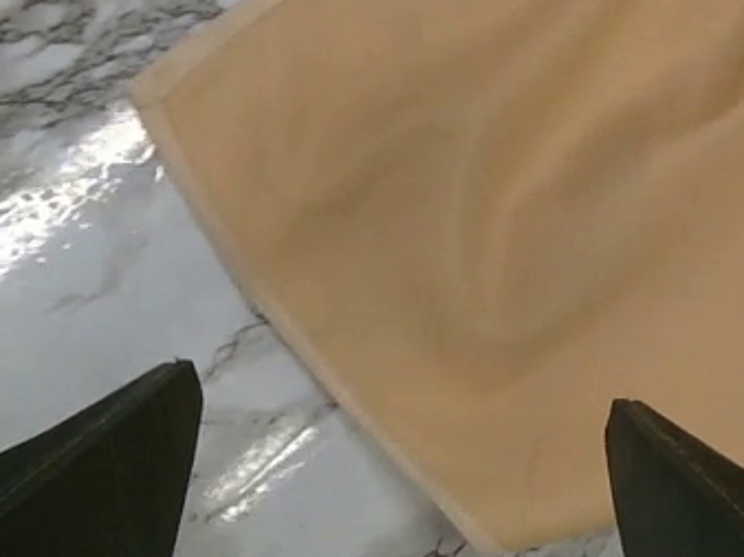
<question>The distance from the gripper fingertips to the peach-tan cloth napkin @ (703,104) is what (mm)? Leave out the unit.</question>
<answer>209</answer>
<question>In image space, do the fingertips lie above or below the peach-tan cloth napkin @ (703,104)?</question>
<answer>below</answer>
